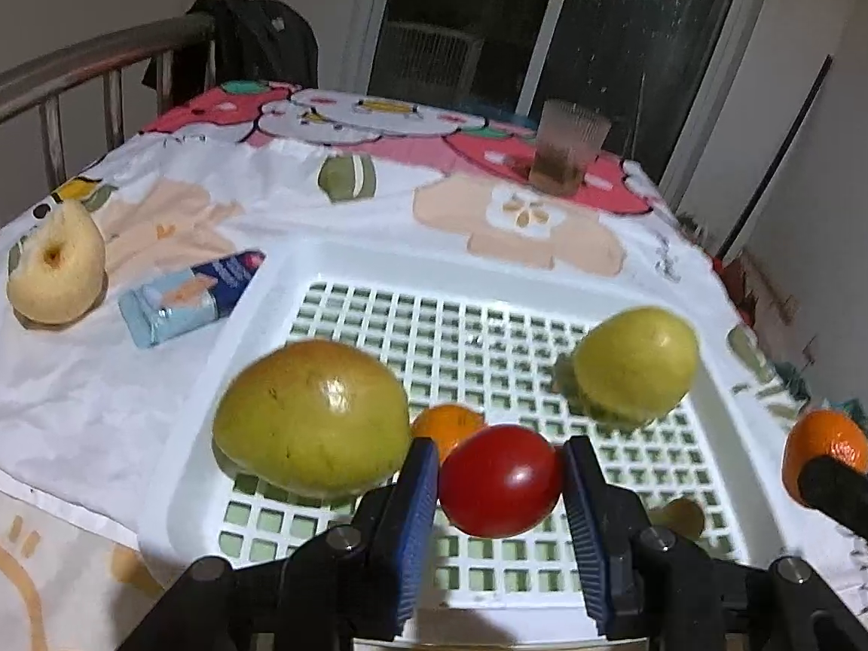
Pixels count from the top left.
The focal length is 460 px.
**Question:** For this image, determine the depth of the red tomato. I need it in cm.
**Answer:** 10.9 cm

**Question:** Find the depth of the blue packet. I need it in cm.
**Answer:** 23.2 cm

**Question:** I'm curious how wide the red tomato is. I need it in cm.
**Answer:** 3.3 cm

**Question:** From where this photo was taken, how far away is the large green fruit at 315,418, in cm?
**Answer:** 15.9 cm

